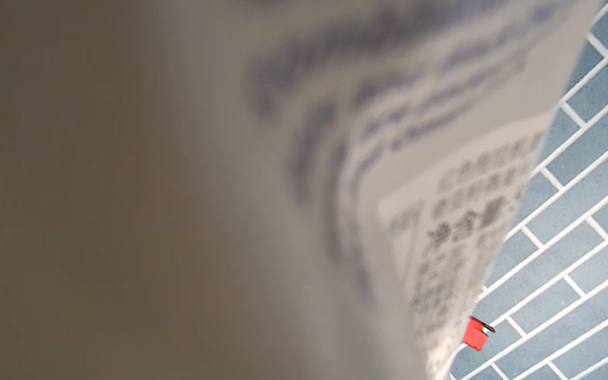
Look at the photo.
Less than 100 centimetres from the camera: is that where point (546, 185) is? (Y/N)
Y.

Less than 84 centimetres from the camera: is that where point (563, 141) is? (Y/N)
Y.

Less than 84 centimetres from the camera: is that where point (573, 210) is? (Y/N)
Y.

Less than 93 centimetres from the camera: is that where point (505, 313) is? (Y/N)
Y.

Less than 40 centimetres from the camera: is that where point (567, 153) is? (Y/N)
N.

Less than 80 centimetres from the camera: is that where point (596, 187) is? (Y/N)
Y.

